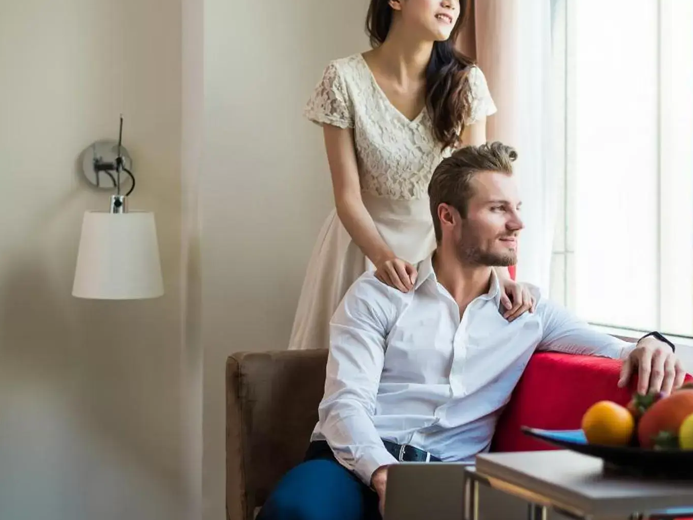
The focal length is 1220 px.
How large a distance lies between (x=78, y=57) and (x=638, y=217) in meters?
1.68

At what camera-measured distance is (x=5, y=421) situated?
140 inches

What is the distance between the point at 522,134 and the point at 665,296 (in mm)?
526

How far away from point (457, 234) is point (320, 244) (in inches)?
25.8

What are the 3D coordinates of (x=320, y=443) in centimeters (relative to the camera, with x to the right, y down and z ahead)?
(-5, 37, 248)

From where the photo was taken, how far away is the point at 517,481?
64.5 inches

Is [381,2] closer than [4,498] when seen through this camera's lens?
Yes

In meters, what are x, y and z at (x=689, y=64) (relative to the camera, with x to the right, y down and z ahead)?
(0.81, -0.46, 2.93)

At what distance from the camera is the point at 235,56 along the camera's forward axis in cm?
349

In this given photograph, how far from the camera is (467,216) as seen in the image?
2.50 meters

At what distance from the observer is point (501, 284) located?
260 cm

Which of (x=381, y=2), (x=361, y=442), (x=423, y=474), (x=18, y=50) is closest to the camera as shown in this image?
(x=423, y=474)

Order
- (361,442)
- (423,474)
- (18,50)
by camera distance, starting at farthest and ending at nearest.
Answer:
(18,50) → (361,442) → (423,474)

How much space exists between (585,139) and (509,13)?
398mm

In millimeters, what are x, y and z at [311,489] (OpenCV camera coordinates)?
(-65, 426, 2276)

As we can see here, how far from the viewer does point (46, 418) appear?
11.8 feet

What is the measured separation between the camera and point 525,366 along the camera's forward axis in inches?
101

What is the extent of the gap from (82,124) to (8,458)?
101 cm

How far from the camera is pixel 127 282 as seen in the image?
11.0 feet

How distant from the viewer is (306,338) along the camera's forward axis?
3.07 meters

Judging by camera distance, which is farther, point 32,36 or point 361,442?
point 32,36

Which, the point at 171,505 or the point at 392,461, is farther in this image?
the point at 171,505

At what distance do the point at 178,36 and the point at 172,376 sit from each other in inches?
40.6
